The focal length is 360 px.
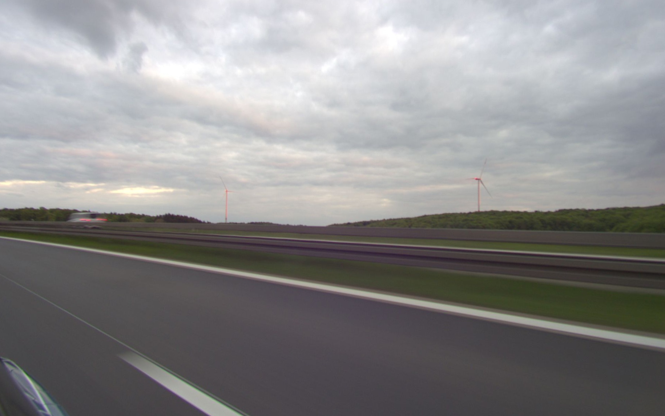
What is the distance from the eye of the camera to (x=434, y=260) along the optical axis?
6734 mm

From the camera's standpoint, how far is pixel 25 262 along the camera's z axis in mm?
11841

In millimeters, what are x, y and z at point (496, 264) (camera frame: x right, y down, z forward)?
(2725, 905, 6102)

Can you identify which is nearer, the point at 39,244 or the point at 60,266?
the point at 60,266

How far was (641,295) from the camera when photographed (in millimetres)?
5814

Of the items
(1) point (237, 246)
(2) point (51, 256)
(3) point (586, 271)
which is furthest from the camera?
(2) point (51, 256)

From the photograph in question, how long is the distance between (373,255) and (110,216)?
38073mm

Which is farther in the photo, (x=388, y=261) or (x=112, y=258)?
(x=112, y=258)

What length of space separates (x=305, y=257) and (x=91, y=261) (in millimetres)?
7525

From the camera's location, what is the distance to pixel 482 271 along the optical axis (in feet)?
20.1

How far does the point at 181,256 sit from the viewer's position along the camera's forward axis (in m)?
12.2

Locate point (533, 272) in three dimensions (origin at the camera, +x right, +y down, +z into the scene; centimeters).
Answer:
(310, 96, 568)

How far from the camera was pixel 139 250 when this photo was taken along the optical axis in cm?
1431

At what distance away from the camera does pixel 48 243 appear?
2061 centimetres

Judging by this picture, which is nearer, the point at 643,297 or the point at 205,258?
the point at 643,297

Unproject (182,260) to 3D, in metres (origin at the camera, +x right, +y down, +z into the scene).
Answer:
(-4.76, 1.61, 11.38)

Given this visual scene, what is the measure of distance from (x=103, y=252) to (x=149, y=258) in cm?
382

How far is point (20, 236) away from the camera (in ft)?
84.8

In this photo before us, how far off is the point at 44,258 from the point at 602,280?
16238 mm

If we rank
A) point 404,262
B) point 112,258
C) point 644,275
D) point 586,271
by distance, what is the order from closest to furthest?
point 644,275 → point 586,271 → point 404,262 → point 112,258

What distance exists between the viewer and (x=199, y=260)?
442 inches

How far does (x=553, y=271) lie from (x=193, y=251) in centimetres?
1131

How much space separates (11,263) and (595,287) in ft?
52.3
